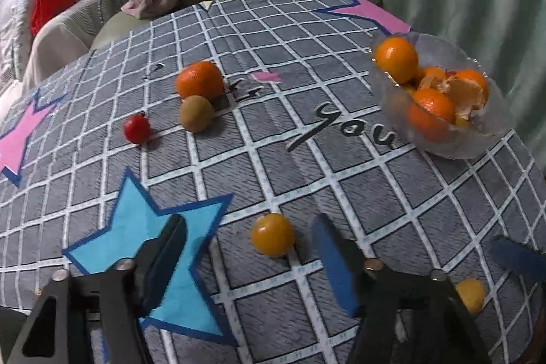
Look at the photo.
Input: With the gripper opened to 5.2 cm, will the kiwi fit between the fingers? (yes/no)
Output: Yes.
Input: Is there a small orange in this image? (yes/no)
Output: Yes.
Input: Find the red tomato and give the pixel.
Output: column 136, row 129
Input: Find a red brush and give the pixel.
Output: No red brush in this image.
